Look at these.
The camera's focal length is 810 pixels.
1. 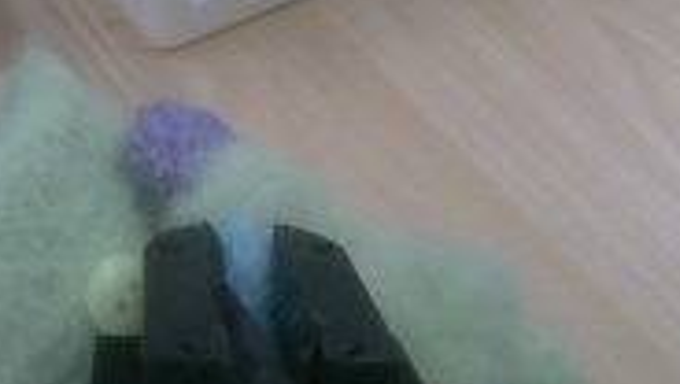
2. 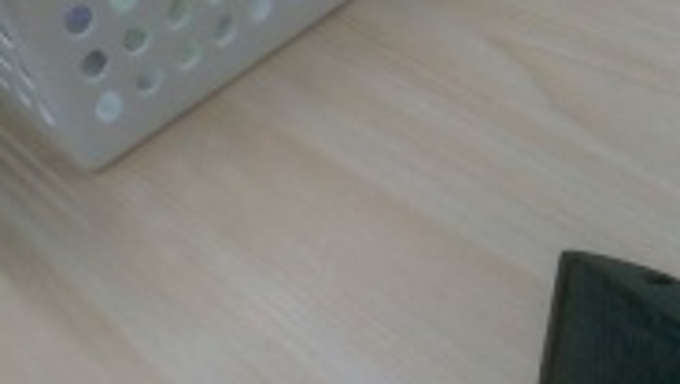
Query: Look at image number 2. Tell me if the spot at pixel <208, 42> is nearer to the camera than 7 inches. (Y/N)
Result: N
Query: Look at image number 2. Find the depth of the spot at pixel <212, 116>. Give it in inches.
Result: 10.2
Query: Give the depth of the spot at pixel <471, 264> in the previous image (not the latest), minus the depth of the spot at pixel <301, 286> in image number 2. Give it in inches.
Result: -1.3
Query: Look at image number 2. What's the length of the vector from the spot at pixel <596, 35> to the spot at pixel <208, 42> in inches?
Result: 4.6
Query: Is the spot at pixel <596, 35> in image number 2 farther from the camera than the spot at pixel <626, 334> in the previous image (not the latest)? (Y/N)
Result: Y
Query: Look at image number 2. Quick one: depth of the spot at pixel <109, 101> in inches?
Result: 9.2
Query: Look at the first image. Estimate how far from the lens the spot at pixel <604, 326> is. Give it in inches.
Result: 8.0
